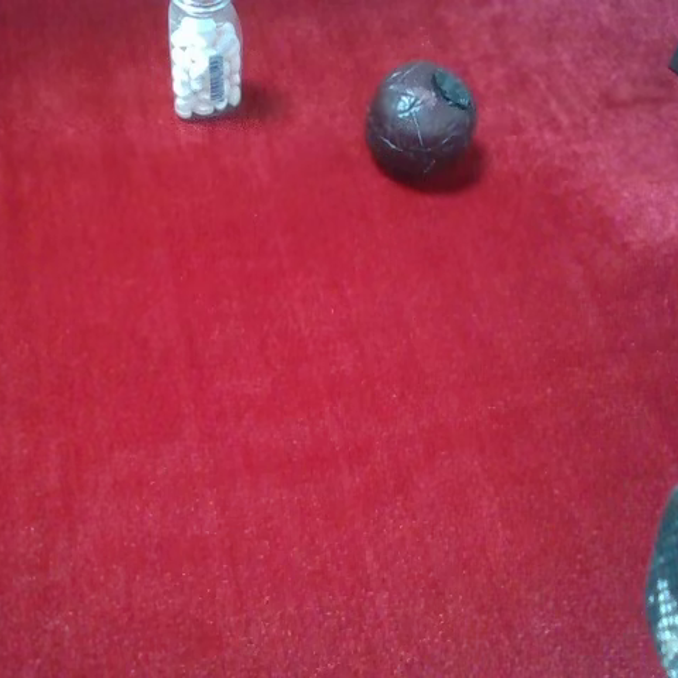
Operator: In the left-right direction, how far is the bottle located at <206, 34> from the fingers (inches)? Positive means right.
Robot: -1.4
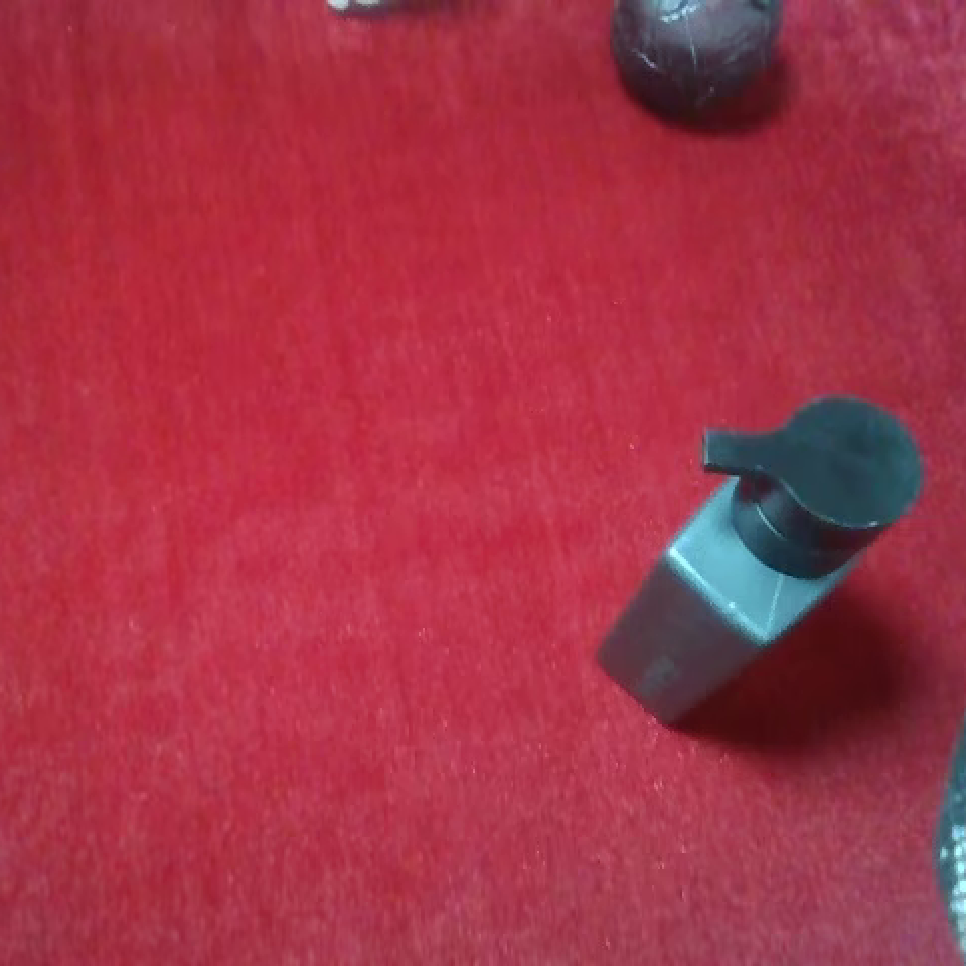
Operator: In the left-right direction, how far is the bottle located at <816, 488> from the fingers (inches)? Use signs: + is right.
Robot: 3.4
